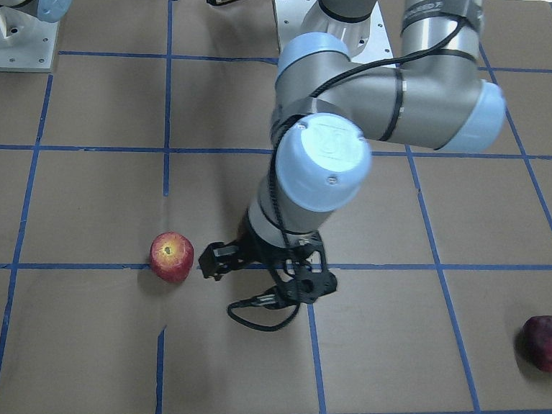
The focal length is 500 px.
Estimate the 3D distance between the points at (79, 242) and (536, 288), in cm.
79.4
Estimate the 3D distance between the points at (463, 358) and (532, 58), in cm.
75.0
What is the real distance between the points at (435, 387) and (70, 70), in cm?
89.4
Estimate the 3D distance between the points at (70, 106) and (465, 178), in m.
0.793
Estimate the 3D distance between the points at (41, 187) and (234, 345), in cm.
44.7
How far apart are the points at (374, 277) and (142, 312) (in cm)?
40.0
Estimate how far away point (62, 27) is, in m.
1.114
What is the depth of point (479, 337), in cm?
82.1
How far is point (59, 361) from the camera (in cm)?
77.0
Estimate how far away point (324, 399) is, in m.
0.762
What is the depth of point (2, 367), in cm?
76.4
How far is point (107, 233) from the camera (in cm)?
87.6
